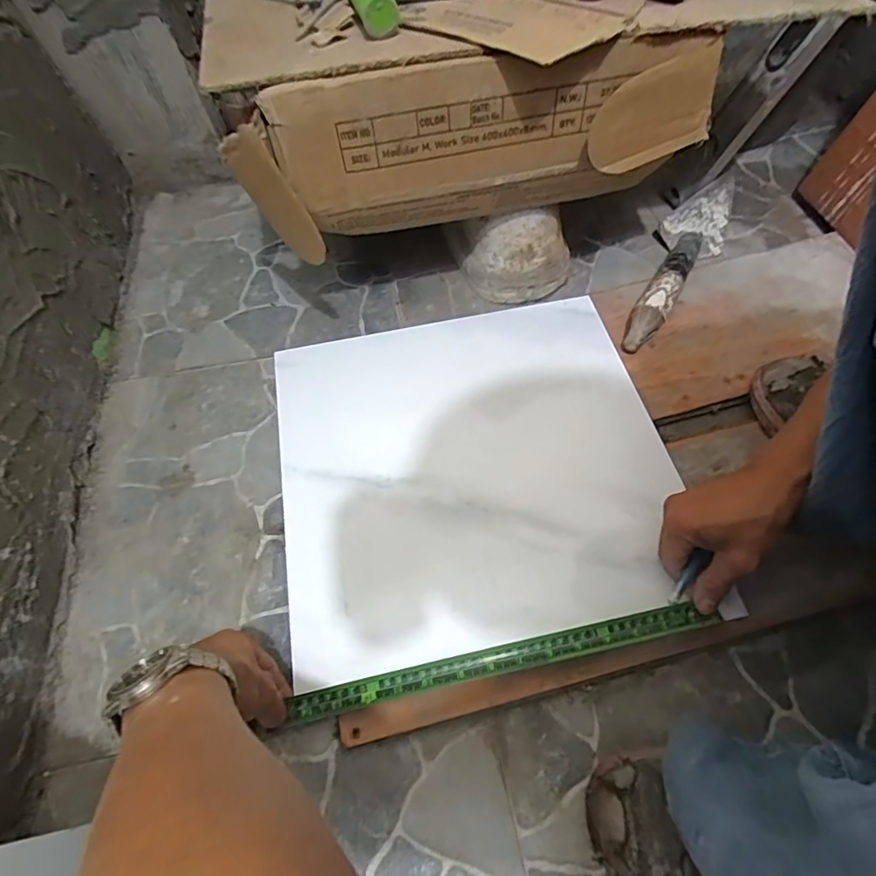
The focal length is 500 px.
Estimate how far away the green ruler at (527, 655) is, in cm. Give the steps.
Edge pixels: (288, 713), (698, 614)
True size ~ 36.2 cm
Size in the image = sqrt((698 - 288)**2 + (713 - 614)**2) = 422 px
Depth = focal length * true size / size in the image = 500 * 36.2 / 422 = 42.9 cm
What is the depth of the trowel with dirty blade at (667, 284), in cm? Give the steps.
Edge pixels: (734, 193), (624, 331)
True size ~ 23.1 cm
Size in the image = sqrt((734 - 624)**2 + (331 - 193)**2) = 176 px
Depth = focal length * true size / size in the image = 500 * 23.1 / 176 = 65.6 cm
